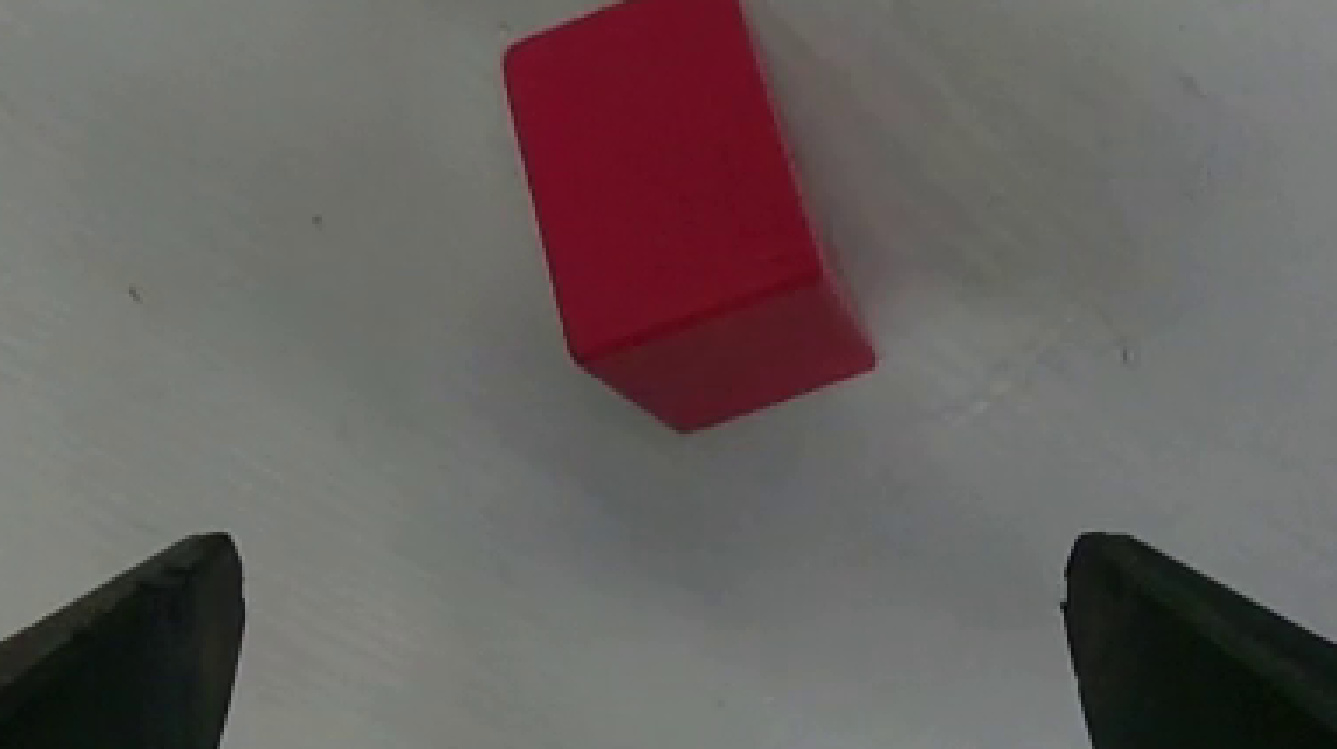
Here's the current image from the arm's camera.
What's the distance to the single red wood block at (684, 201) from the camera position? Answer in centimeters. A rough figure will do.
15cm
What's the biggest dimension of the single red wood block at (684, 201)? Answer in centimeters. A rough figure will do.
5cm
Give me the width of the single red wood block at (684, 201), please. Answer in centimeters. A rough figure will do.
3cm
